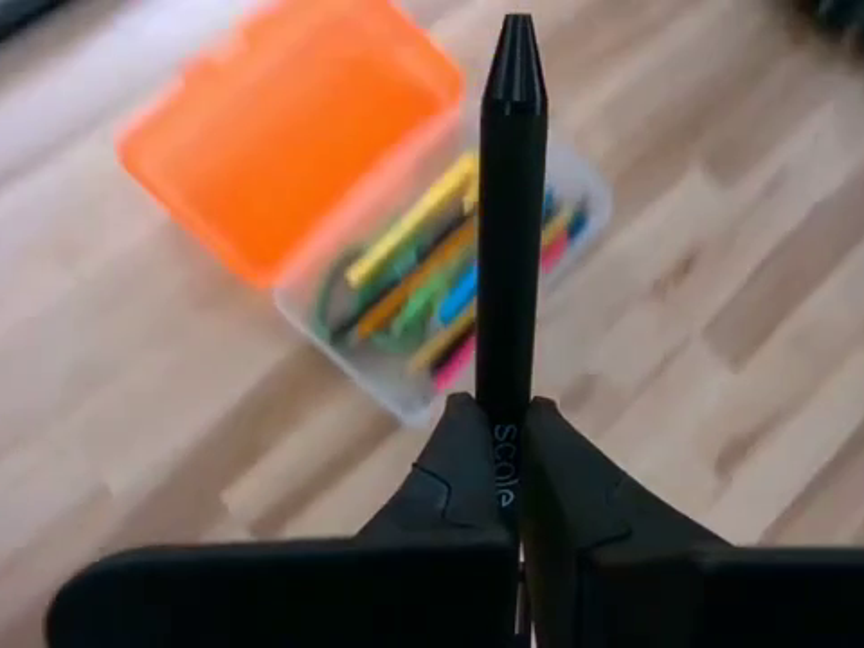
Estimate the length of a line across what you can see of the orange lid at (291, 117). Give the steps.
True size ≈ 14.2 cm
Edge pixels: (219, 45), (373, 199)
Size in pixels = √((373 - 219)² + (199 - 45)²) = 218 px
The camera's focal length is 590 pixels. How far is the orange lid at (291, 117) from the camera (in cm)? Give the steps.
Depth = focal length × true size / size in pixels = 590 × 14.2 / 218 = 38.4 cm
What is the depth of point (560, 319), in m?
0.421
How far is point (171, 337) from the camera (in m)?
0.391
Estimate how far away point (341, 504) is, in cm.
38.0
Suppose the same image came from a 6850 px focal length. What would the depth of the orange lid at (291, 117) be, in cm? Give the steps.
Depth = focal length × true size / size in pixels = 6850 × 14.2 / 218 = 446.2 cm
